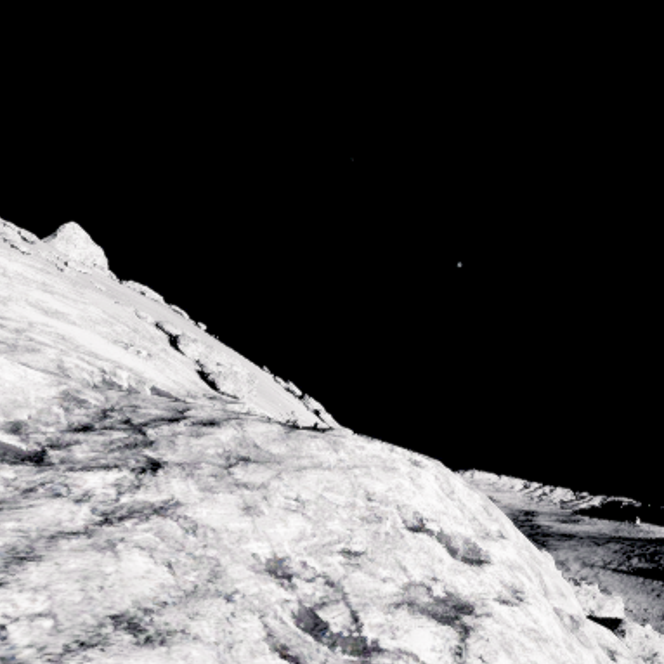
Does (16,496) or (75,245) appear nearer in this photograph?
(16,496)

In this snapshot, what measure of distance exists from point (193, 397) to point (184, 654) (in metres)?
8.17

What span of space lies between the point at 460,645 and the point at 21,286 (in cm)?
1266

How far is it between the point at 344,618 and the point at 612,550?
80958mm

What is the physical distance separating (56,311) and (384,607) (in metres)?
10.8

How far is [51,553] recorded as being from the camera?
4214 millimetres

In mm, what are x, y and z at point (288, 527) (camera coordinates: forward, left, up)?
(5540, 413, -2014)

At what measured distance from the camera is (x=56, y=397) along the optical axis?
743cm

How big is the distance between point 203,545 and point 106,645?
4.73 feet

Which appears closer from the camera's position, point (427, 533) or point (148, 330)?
point (427, 533)

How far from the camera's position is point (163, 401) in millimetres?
8432

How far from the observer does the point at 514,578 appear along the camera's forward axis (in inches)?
253

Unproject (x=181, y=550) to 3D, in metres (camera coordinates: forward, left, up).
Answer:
(4.75, 1.24, -1.88)

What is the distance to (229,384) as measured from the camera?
14953 mm

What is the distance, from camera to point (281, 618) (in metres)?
4.50

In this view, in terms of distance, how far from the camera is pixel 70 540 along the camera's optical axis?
4470mm

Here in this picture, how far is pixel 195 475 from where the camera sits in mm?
5857

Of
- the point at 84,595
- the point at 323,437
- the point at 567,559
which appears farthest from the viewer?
the point at 567,559

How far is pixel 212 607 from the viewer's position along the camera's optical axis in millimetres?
4251

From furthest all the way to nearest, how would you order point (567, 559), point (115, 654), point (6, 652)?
point (567, 559) → point (115, 654) → point (6, 652)

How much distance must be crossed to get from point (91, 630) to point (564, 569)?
6746 centimetres

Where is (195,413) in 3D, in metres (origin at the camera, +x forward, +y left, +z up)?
(7.90, 1.81, -1.19)

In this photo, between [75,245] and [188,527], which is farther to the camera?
[75,245]
